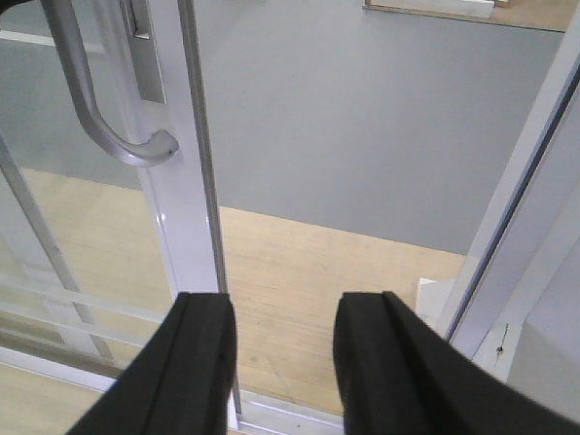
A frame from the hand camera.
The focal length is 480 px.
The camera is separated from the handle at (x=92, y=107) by forty centimetres.
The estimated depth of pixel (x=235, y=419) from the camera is one hundred three centimetres.
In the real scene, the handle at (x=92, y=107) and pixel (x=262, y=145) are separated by one hundred thirty-one centimetres, point to point.
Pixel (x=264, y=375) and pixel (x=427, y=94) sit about one hundred thirty-three centimetres from each other.
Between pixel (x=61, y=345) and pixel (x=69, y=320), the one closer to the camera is pixel (x=69, y=320).
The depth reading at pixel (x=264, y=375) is one hundred twelve centimetres.
